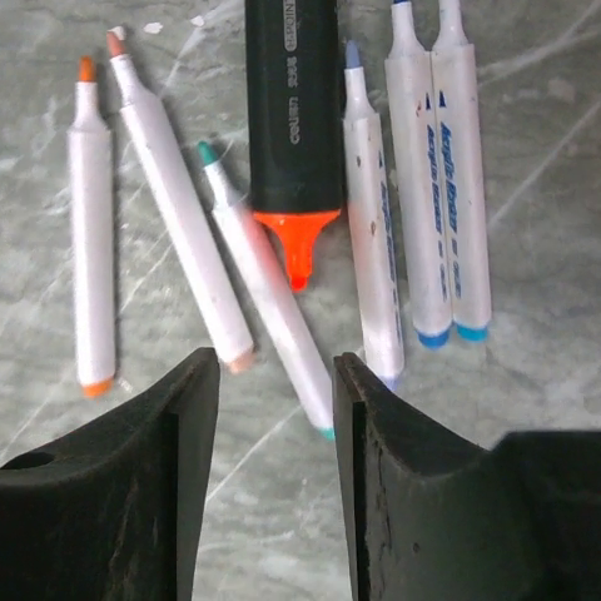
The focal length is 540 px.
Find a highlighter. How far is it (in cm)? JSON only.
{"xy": [296, 99], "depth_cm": 14.9}
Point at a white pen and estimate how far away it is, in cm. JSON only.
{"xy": [144, 118], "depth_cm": 16.2}
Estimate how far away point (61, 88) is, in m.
0.16
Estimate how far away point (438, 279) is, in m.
0.17
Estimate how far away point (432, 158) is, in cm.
16.0
